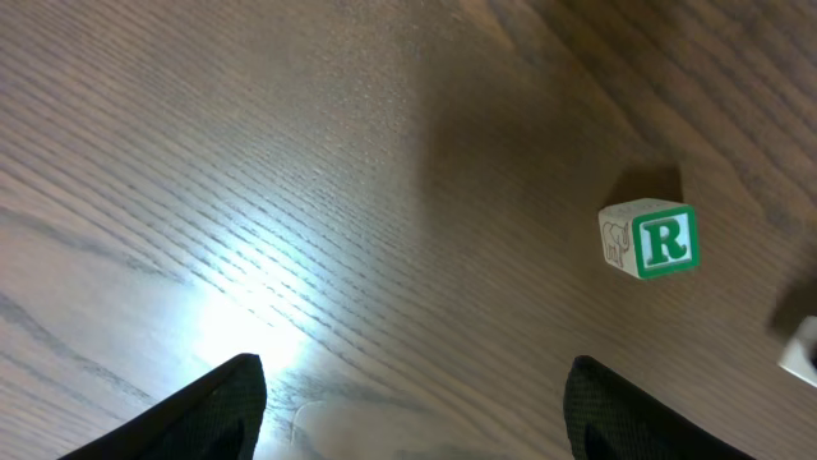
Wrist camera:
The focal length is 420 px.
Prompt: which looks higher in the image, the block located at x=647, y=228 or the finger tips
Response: the block located at x=647, y=228

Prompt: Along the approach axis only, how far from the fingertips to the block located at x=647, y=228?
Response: 9.5 centimeters

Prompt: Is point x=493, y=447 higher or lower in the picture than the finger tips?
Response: lower

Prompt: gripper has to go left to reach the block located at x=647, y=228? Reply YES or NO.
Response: NO

